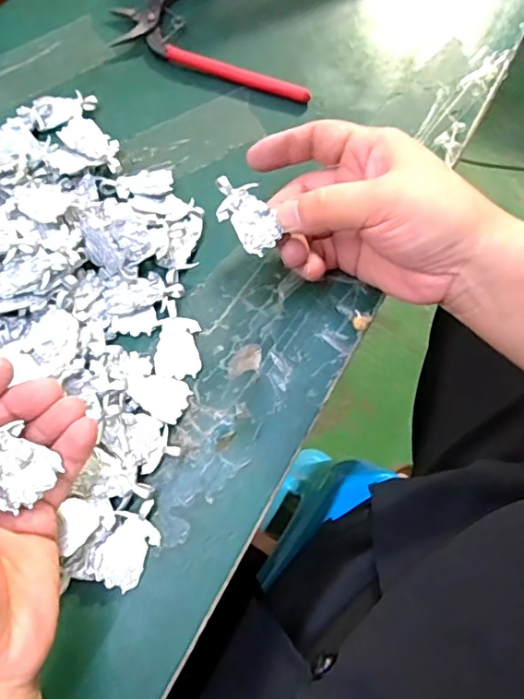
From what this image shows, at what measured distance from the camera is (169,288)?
30.4 cm

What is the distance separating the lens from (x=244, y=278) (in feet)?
1.03

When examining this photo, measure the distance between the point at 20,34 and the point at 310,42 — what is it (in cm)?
20.4

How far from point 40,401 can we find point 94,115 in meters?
0.21

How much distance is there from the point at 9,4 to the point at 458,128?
32.9 cm

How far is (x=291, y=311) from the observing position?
1.002 ft

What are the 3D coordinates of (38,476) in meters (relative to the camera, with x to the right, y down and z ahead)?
(-0.095, 0.054, 0.228)

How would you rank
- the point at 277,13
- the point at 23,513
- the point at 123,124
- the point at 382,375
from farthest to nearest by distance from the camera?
the point at 382,375, the point at 277,13, the point at 123,124, the point at 23,513

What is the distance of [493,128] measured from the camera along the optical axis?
4.442 ft

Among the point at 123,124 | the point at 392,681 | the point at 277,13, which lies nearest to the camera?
the point at 392,681

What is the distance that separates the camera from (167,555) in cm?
26.4

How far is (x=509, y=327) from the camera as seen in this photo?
265mm

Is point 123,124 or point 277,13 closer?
point 123,124

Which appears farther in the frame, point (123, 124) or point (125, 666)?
point (123, 124)

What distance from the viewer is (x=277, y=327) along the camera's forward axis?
0.989 ft

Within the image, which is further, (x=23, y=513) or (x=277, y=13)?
(x=277, y=13)

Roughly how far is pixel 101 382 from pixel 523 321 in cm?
21.1

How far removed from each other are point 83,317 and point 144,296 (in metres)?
0.04

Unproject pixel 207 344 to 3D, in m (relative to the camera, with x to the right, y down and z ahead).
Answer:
(-0.031, -0.003, 0.300)

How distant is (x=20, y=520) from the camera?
224mm

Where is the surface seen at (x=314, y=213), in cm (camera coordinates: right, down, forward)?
(2.5, -6.4, 25.4)

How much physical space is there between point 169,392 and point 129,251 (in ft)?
0.27

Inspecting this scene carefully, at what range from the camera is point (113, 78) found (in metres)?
0.36
